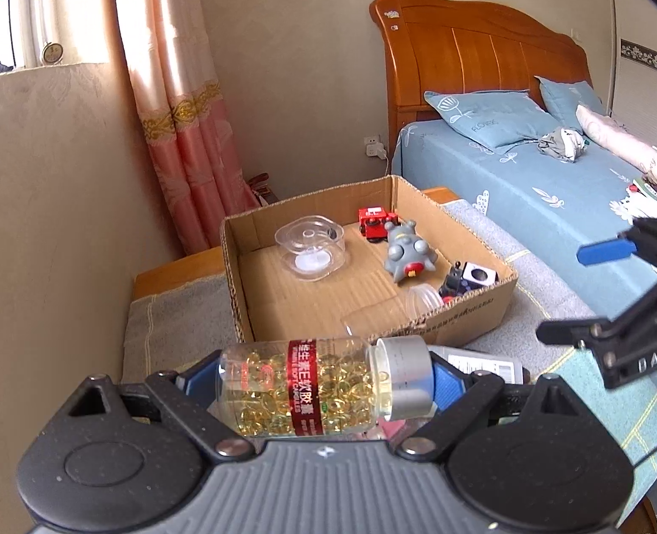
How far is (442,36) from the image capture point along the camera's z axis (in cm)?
108.5

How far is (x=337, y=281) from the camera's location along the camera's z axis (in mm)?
366

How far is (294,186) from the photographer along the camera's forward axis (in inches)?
57.96

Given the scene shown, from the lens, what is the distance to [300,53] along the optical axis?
1110mm

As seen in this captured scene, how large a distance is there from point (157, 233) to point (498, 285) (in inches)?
25.41

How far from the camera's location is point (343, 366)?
12.0 centimetres

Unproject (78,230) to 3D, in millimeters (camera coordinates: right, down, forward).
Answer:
(-302, -48, 294)

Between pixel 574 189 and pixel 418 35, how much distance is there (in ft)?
2.956

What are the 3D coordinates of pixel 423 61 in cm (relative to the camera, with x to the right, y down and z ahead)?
(41.3, -89.2, 111.8)

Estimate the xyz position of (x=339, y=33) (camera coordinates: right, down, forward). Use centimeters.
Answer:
(5.0, -101.0, 109.5)

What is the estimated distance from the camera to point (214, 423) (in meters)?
0.067

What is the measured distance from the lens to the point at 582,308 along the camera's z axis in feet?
1.001

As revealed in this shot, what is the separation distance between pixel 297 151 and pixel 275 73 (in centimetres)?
38.0

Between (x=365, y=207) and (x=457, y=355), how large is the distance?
282mm

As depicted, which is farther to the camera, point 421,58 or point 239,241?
point 421,58

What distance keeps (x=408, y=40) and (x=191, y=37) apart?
91.5cm

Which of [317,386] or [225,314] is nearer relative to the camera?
[317,386]

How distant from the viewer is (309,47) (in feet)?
3.627

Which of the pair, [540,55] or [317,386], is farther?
[540,55]

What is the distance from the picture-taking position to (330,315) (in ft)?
1.068

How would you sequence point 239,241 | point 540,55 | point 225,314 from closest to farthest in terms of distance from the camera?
point 225,314 → point 239,241 → point 540,55

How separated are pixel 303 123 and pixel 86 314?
4.105 feet

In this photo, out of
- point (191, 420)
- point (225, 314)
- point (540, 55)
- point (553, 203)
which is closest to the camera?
point (191, 420)
